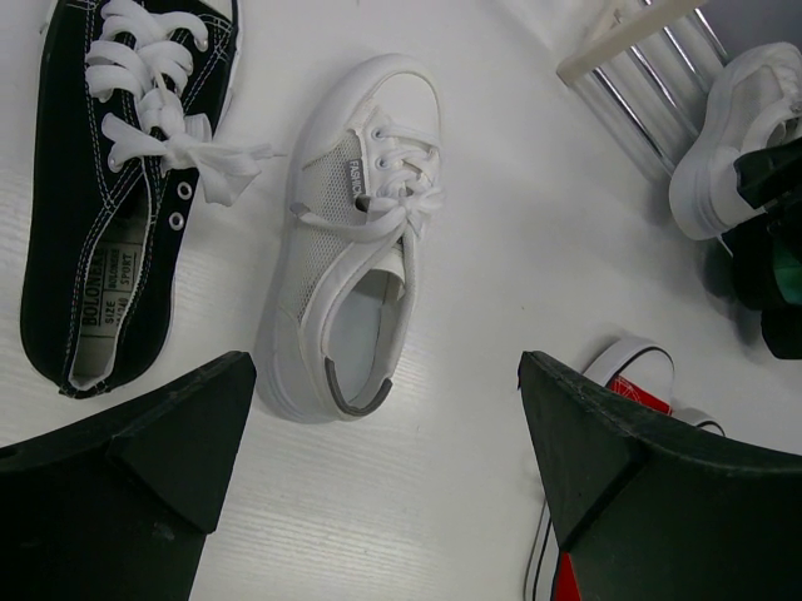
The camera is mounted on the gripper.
Horizontally, the silver rod at x=599, y=75 is offset from the gripper to the right.
The gripper's remaining advance to be level with the black shoe at x=113, y=200 is 81 mm.
To bring the tool in line with the white sneaker at x=364, y=187, nudge it left.
The side offset from the fingertips to the black shoe at x=113, y=200 works out to 115 mm to the left.
